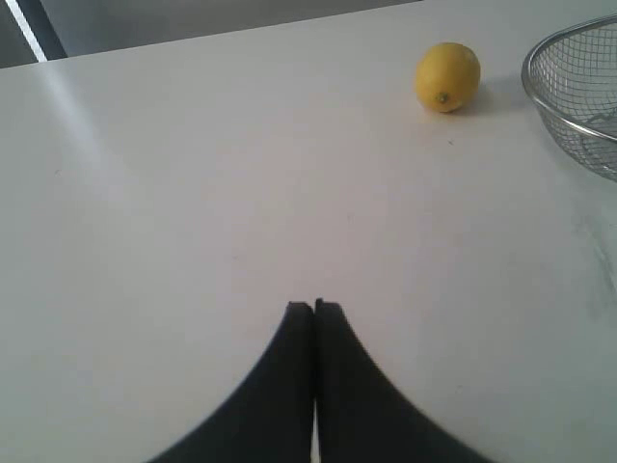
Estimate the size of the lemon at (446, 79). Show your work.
Physical size ≈ 5.9 cm
Edges: (444, 112), (450, 43)
Apparent size = √((450 - 444)² + (112 - 43)²) = 69 px
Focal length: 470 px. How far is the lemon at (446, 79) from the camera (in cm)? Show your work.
Distance from the camera = focal length × physical size / apparent size = 470 × 5.9 / 69 = 40.2 cm
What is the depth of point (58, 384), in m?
0.270
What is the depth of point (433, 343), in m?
0.260
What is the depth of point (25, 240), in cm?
37.4
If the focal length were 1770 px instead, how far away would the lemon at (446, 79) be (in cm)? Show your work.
Distance from the camera = focal length × physical size / apparent size = 1770 × 5.9 / 69 = 151.3 cm
